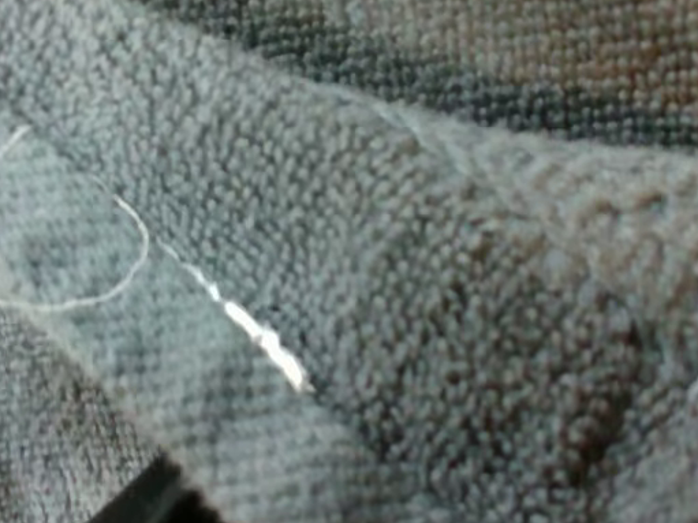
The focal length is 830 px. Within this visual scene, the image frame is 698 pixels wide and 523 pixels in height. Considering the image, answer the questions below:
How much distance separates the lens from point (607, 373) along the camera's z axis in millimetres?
103

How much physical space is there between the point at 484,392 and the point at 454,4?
0.164 feet

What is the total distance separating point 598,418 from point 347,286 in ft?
0.120

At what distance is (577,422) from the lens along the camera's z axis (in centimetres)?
10.4

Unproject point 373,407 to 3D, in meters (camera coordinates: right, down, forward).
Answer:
(0.003, 0.020, 0.111)

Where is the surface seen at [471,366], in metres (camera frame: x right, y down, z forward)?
(0.016, 0.014, 0.107)

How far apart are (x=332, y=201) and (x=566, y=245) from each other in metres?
0.032

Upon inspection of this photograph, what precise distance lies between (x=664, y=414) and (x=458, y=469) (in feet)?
0.088

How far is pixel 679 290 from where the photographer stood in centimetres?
10.1

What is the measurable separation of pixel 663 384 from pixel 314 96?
2.35 inches

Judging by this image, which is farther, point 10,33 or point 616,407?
point 10,33

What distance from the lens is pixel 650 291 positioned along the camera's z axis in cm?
10.2

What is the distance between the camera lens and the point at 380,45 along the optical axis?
0.114 metres

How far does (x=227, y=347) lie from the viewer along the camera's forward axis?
4.63 inches

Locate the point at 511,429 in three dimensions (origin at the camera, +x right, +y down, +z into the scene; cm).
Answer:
(2.1, 2.2, 10.6)

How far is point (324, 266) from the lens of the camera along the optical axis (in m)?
0.114

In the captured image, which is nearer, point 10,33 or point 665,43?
point 665,43

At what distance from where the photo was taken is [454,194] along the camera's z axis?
0.108 meters

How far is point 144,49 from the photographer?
0.125 metres

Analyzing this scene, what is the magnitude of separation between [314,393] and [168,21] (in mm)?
59
